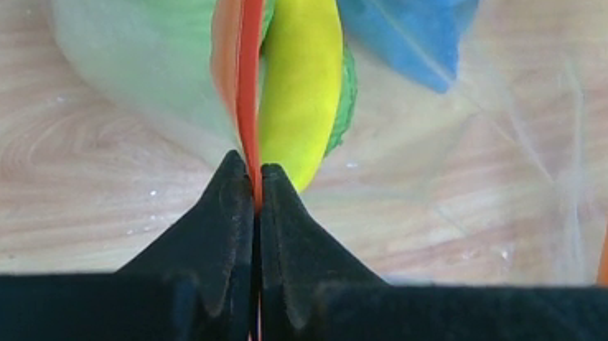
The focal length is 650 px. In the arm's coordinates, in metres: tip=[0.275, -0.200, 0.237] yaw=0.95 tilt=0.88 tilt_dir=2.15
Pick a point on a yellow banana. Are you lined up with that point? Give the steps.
Yellow banana: pixel (308, 63)
Where the gripper would land, going straight down: (97, 97)
Offset right in the image ~ 0.063 m
Offset up in the image ~ 0.024 m
Image right, in the arm's axes = (cos(yaw), sin(yaw)) = (cos(0.95), sin(0.95)) = (0.582, 0.813)
Image up, in the arm's axes = (-sin(yaw), cos(yaw)) = (-0.813, 0.582)
Move = offset right * image right + offset up * image up = 0.063 * (0.582, 0.813) + 0.024 * (-0.813, 0.582) = (0.017, 0.065) m
New position = tip + move = (0.275, -0.200) + (0.017, 0.065) = (0.292, -0.135) m
Length of the move = sqrt(0.017**2 + 0.065**2) = 0.067 m
Lined up (within 0.02 m)? 0.067 >= 0.02, so no
